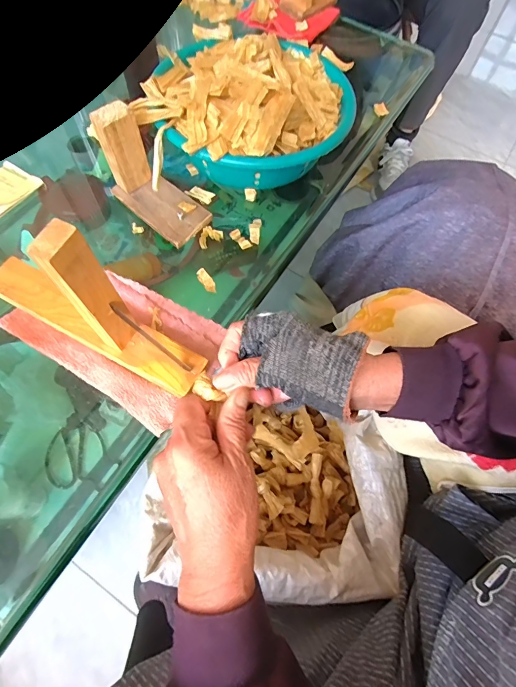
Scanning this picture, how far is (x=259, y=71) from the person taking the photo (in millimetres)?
451

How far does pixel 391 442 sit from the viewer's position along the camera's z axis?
0.432m

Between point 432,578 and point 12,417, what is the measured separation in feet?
2.187

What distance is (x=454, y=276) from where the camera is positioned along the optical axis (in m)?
0.633

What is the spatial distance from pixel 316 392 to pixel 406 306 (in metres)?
0.207

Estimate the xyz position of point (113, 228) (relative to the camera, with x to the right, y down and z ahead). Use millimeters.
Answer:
(-313, -249, 797)

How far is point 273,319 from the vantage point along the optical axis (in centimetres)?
28.9

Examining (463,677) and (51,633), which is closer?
(463,677)

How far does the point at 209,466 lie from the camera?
237 millimetres

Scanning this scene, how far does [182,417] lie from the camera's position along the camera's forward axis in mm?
255

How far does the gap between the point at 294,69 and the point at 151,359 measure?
0.426 m

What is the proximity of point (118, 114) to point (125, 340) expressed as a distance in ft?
0.841

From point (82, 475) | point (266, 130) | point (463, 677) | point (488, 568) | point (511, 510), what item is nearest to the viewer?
point (463, 677)

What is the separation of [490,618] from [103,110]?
22.27 inches

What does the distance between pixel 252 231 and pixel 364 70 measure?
92.8 centimetres

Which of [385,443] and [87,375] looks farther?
[385,443]

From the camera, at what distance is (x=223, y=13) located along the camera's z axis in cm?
71.1

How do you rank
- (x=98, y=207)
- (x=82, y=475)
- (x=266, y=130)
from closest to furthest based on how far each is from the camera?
1. (x=266, y=130)
2. (x=82, y=475)
3. (x=98, y=207)

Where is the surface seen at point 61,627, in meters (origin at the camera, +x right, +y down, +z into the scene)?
(-0.345, 0.499, 0.644)

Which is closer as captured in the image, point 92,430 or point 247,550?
point 247,550

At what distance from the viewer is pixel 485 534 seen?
33.7cm

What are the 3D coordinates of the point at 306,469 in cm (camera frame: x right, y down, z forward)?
(6.6, 17.4, 50.7)

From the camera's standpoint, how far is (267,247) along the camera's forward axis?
87.4 cm
